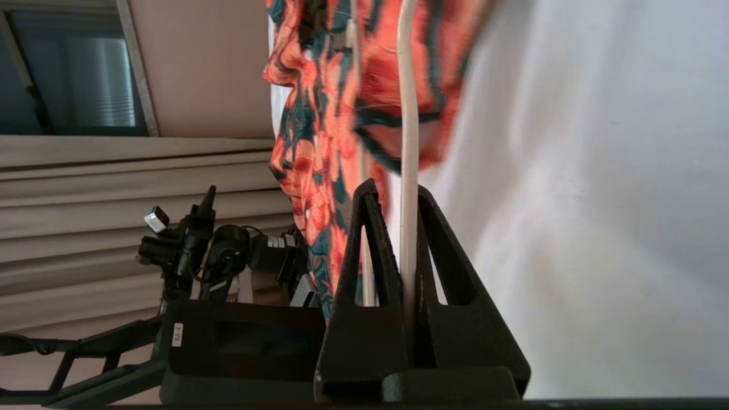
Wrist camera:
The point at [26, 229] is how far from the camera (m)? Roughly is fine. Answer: 1.50
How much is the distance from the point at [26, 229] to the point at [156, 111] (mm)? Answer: 720
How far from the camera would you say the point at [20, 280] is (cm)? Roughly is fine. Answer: 155
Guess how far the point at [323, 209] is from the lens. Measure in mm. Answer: 471
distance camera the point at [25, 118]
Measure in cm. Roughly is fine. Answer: 146
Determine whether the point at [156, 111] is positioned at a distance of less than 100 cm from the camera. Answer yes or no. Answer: No.
